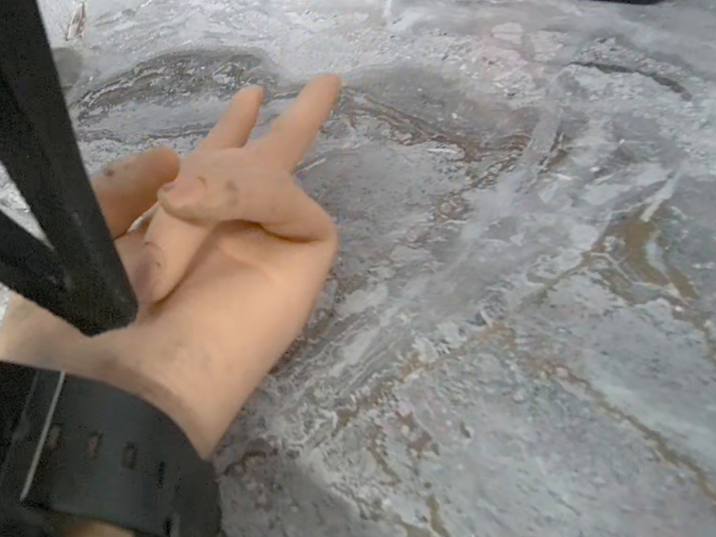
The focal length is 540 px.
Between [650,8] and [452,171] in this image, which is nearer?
[452,171]

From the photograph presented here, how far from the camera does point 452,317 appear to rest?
185 mm

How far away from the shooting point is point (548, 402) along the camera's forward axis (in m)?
0.17

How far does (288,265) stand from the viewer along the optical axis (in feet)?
0.49

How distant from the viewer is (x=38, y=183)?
7.9cm

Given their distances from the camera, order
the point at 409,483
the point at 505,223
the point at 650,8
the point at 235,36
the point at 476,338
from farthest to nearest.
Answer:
1. the point at 235,36
2. the point at 650,8
3. the point at 505,223
4. the point at 476,338
5. the point at 409,483

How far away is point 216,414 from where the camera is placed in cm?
12.8

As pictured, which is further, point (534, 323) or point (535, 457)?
point (534, 323)

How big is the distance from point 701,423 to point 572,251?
5.4cm

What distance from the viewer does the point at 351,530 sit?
14.6 cm

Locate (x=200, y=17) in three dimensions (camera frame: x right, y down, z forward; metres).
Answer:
(-0.096, -0.146, 0.320)

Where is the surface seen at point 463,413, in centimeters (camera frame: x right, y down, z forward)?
(2.5, 3.6, 16.6)

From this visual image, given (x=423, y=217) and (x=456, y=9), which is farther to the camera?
(x=456, y=9)

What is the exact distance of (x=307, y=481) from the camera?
0.502 feet

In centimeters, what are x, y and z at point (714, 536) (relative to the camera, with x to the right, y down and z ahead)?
(7.1, 5.3, 15.1)

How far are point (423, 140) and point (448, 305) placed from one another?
7.6cm

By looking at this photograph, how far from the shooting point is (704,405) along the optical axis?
16.9 centimetres

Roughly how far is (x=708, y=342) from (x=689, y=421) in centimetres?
2.4

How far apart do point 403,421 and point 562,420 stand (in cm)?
3.8

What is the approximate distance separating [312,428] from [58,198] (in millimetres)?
104

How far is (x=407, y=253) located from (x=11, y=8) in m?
0.15

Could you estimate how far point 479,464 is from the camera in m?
0.16

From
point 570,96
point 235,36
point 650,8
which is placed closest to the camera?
point 570,96
